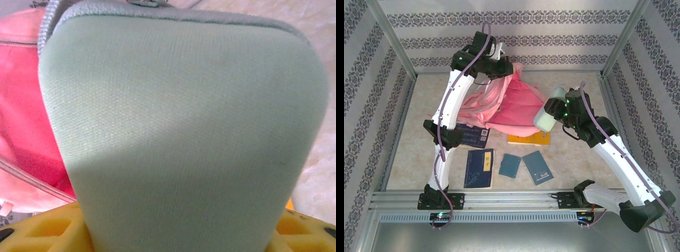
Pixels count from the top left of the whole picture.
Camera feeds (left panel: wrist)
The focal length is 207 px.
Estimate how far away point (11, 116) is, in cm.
22.8
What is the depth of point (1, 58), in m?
0.208
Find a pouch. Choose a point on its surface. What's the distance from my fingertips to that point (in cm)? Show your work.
Where the fingertips would meet: at (169, 206), depth ≈ 9.3 cm
Pouch: at (183, 120), depth ≈ 4.9 cm
Ahead = object depth - fingertip depth = 4.9 - 9.3 = -4.4 cm
Right of the fingertips ≈ 0.3 cm
Down from the fingertips ≈ -3.7 cm
Distance = √(ahead² + right² + down²) = √((-4.4)² + 0.3² + (-3.7)²) = 5.8 cm
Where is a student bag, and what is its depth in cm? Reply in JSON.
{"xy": [24, 110], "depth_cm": 23.4}
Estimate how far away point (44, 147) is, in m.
0.259
